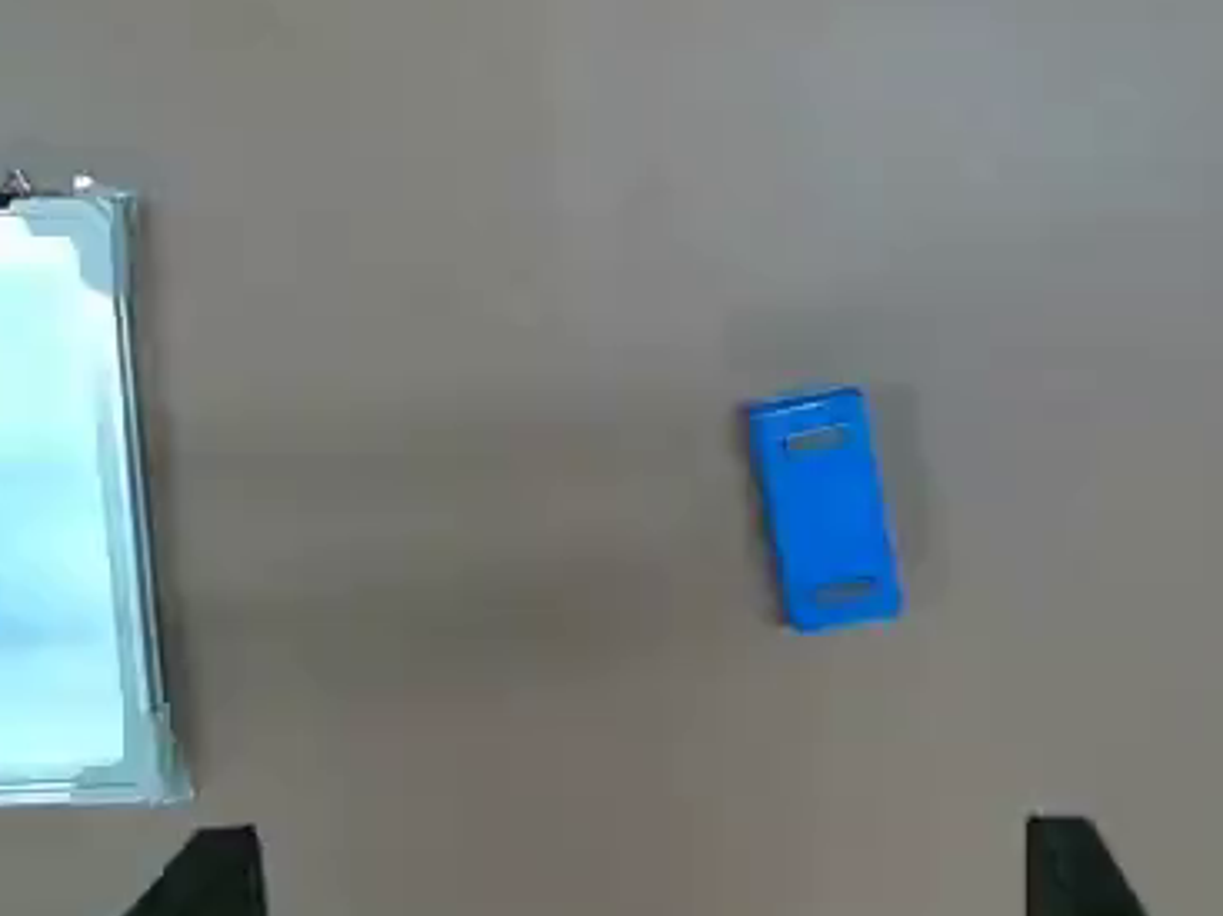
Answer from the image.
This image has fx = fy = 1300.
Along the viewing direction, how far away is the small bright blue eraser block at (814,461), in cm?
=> 59.0
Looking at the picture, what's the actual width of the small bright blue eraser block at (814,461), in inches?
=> 2.0
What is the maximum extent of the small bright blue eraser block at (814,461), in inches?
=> 4.3
